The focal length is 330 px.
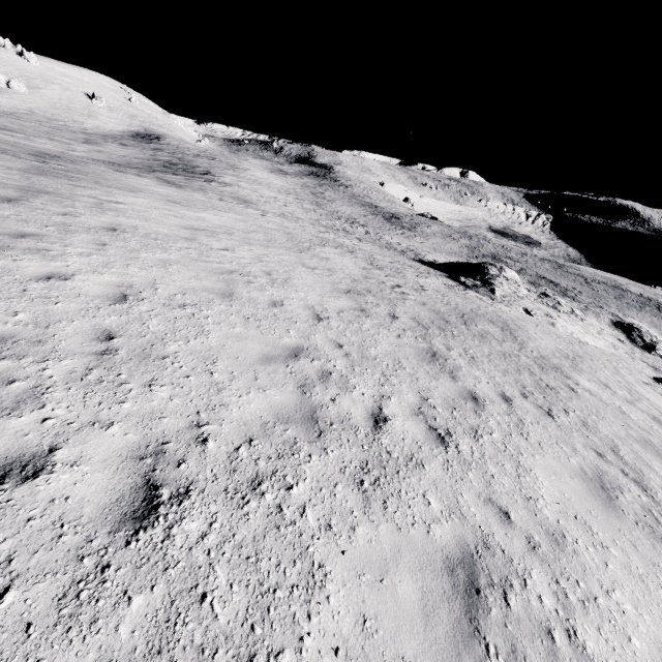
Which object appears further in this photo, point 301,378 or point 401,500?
point 301,378

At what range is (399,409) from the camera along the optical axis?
5.72 meters

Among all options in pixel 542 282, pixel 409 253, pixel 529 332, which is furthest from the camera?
pixel 542 282

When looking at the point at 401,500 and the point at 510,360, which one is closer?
the point at 401,500

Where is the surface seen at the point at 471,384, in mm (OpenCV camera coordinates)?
(3298, 1254, 7789)

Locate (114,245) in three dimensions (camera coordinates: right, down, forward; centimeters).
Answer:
(-509, -200, 777)

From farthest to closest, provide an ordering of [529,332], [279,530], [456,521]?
[529,332] > [456,521] > [279,530]

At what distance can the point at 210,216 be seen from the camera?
15.0 metres

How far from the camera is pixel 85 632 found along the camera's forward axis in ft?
6.79

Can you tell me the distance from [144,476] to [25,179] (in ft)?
38.1

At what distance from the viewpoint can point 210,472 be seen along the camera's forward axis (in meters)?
3.37

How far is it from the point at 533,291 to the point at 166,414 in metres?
33.9

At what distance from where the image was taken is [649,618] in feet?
12.1

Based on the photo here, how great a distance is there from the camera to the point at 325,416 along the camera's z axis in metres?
4.83

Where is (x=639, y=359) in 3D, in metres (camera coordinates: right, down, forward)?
(21.82, 2.01, 23.39)

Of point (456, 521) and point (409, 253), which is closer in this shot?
point (456, 521)

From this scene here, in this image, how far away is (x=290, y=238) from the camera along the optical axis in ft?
57.4

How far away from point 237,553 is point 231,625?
487 mm

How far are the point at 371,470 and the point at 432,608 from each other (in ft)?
4.89

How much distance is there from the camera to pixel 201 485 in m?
3.20

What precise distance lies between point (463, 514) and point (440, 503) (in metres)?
0.31

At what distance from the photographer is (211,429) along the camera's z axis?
386 centimetres

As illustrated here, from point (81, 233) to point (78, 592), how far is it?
26.1ft
